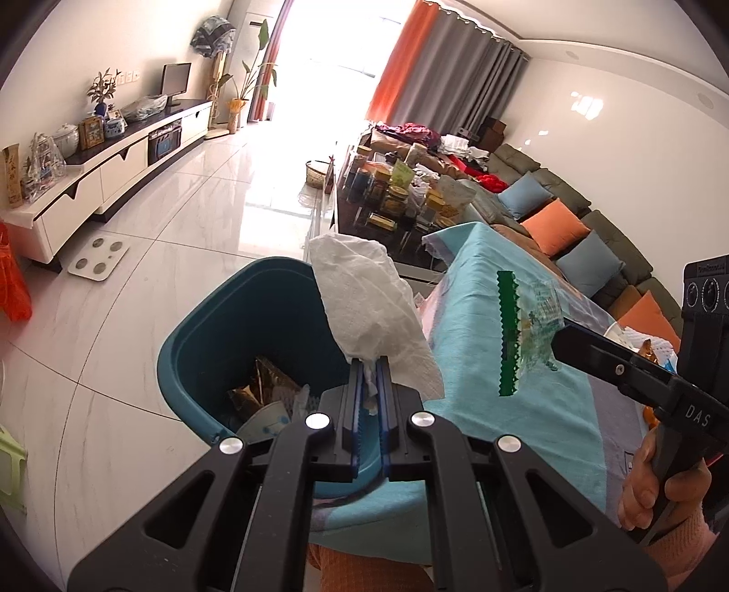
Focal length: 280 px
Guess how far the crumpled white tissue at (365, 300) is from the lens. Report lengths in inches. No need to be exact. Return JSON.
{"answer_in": 6}
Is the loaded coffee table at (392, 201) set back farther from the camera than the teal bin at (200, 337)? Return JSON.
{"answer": true}
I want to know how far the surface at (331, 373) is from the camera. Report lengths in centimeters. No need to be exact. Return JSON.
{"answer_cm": 36}
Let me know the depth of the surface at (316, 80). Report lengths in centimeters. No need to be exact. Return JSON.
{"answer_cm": 306}
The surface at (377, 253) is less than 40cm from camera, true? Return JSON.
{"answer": true}
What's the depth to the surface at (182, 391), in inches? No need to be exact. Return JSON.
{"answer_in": 6}
